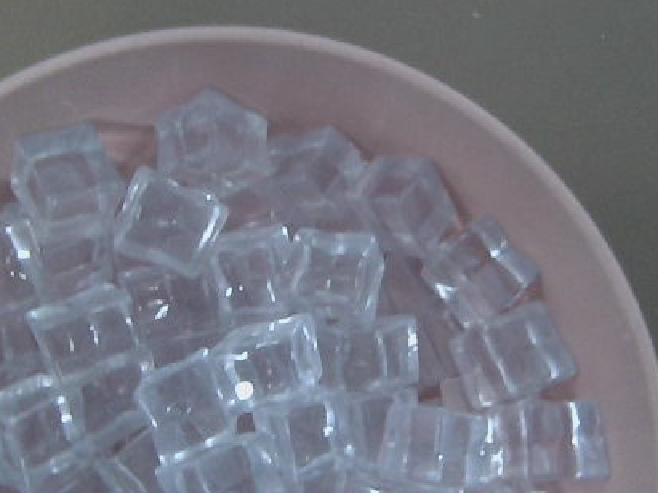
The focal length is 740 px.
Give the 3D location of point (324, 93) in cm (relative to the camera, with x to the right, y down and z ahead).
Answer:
(-0.2, -4.9, 24.0)

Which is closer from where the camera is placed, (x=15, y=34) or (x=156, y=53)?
(x=156, y=53)

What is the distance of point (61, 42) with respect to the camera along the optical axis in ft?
0.959

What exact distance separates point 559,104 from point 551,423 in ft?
0.402

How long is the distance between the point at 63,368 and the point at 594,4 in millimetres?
230

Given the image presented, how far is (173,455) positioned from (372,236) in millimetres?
88

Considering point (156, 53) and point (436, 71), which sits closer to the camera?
point (156, 53)

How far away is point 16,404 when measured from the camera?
22.0 centimetres

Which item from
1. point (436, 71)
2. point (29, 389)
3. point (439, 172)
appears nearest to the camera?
point (29, 389)

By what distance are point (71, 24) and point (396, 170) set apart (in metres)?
0.147

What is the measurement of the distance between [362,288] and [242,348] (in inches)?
1.63

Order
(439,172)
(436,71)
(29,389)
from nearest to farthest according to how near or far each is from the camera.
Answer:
1. (29,389)
2. (439,172)
3. (436,71)

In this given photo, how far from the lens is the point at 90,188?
225 millimetres

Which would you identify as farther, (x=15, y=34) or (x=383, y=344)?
(x=15, y=34)

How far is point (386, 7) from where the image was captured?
0.287 metres

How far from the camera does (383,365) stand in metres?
0.237

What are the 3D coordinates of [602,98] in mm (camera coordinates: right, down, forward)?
(105, -57, 277)

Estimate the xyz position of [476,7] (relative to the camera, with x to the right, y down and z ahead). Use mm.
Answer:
(58, -94, 285)

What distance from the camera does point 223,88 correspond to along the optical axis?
23.6 centimetres

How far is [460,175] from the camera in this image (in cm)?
24.3

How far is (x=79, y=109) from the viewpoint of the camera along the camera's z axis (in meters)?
0.229

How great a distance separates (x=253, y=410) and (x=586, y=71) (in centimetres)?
17.7

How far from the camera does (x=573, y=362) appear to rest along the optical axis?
230mm
